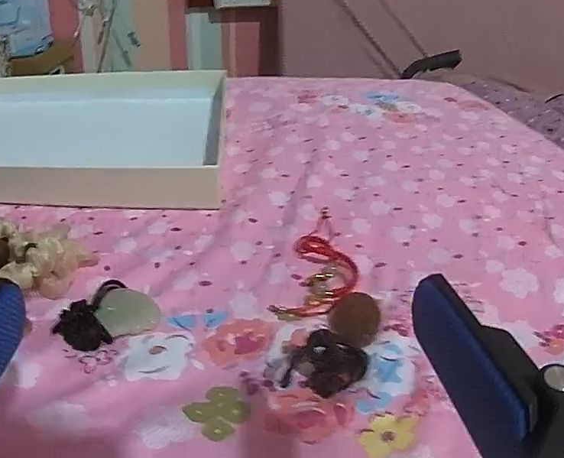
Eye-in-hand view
Give me the range from the camera to the surface at (144, 43). Answer in millimetres.
1121 mm from the camera.
Give me the range from the camera to the surface at (321, 10). Answer in millimetres.
1029 mm from the camera.
Give me the range from the camera to the surface at (37, 310). Answer in millimetres.
230 mm from the camera.
Give me the range from the camera to the surface at (138, 102). Answer in millimetres.
504 mm from the camera.
Give me the range from the camera to the surface at (235, 235). Answer in millimetres.
302 mm from the camera.
Give me the range from the camera to the surface at (468, 159). Answer in millimetres.
403 mm from the camera.
What's the depth to the surface at (114, 443), in millimetres?
The surface at (114, 443) sits about 170 mm away.
